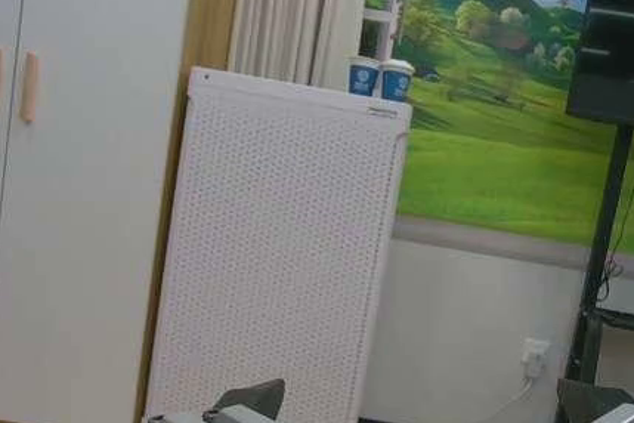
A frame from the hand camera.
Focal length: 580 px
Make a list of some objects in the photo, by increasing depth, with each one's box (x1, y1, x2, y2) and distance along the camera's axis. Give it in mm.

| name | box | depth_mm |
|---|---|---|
| blue paper cup | [380, 59, 414, 102] | 1527 |
| blue paper cup | [349, 56, 380, 96] | 1544 |
| white power plug | [522, 339, 551, 380] | 1960 |

